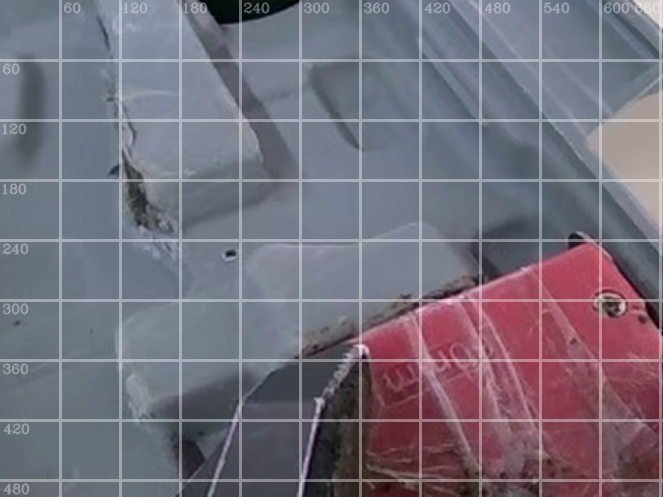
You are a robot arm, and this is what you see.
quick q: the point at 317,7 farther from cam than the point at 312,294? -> Yep
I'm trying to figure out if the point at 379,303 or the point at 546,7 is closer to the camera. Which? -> The point at 379,303
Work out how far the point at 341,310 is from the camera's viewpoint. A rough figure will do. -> About 11 cm
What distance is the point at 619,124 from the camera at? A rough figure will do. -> About 15 cm
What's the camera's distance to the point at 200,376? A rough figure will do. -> About 11 cm
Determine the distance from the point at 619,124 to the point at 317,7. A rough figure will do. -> About 6 cm
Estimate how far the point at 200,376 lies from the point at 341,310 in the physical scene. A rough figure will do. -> About 2 cm
